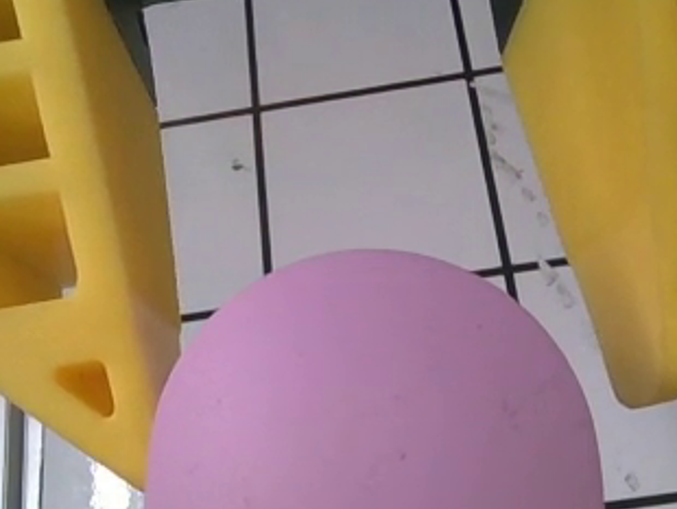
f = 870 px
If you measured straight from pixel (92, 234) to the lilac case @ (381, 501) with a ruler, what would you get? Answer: 3.6 centimetres.
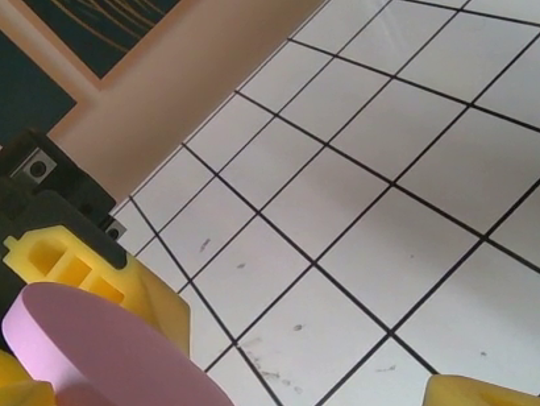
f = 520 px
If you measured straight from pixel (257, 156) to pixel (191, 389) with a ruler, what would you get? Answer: 49.2 centimetres.
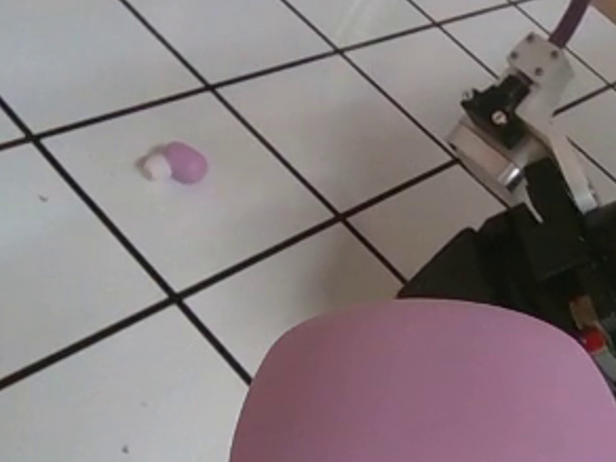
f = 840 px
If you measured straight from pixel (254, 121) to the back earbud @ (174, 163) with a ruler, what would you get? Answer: 6.7 centimetres.
